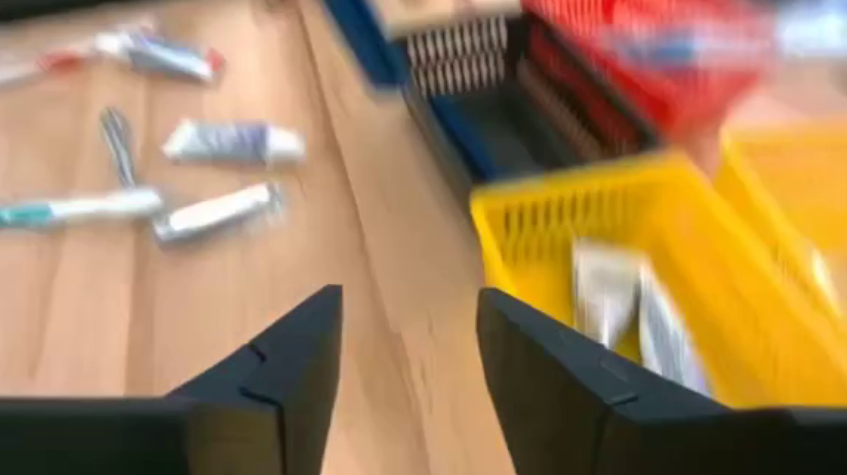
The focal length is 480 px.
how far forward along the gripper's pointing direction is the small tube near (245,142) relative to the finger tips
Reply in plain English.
The forward distance from the fingertips along the gripper's pointing direction to the small tube near (245,142) is 22.7 cm.

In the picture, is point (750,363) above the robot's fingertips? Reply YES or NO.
NO.

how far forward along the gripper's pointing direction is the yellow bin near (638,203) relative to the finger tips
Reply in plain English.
The forward distance from the fingertips along the gripper's pointing direction to the yellow bin near (638,203) is 14.0 cm.

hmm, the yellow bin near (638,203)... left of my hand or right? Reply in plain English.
With the gripper as reference, the yellow bin near (638,203) sits to the right.

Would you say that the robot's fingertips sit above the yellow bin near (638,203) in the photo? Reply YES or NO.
NO.

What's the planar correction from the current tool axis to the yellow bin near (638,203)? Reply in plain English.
The sideways and vertical offset from the gripper's axis to the yellow bin near (638,203) is 12.7 cm right and 2.3 cm down.

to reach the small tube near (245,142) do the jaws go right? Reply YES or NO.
NO

